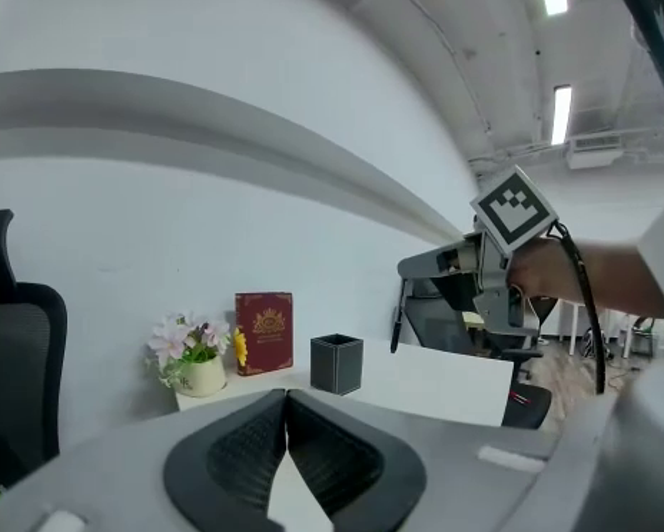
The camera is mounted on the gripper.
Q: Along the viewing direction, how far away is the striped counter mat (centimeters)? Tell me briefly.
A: I can't see the striped counter mat here.
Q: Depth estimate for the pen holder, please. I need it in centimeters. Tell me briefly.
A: That's 42.2 cm.
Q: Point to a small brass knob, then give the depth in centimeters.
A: I don't see any small brass knob in this image.
